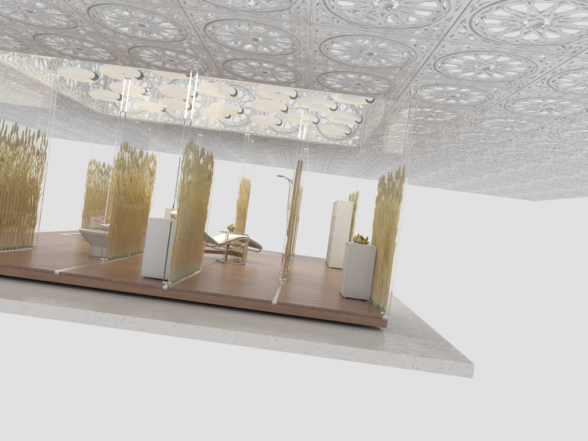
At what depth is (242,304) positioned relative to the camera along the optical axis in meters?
5.69

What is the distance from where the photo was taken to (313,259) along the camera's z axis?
12774mm

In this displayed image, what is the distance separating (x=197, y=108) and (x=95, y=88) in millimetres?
6764

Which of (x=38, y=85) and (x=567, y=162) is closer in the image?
(x=38, y=85)

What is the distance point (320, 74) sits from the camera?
6.41m

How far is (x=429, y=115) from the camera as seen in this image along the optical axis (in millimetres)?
7836

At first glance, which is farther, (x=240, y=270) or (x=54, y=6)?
(x=240, y=270)

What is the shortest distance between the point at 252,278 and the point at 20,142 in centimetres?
365

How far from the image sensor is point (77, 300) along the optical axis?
204 inches

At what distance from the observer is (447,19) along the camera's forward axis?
4328 mm

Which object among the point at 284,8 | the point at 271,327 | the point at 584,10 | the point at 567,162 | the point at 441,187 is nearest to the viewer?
the point at 584,10

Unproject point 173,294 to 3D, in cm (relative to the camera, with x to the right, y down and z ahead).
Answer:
(-136, 83, 571)

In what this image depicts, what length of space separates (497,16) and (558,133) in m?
4.48

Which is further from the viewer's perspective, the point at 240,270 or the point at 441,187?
the point at 441,187

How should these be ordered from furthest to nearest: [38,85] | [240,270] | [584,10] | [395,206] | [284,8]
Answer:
1. [240,270]
2. [38,85]
3. [395,206]
4. [284,8]
5. [584,10]

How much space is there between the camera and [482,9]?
13.3ft

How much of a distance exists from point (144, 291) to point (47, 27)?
10.9ft

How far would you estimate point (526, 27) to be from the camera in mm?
4293

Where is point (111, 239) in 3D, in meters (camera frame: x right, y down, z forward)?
(-2.58, 0.26, 7.19)

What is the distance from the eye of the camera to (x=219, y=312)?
5500mm

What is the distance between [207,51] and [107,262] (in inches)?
125

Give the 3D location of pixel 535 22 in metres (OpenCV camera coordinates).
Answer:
(1.96, -1.61, 4.14)

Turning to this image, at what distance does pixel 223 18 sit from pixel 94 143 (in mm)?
8105
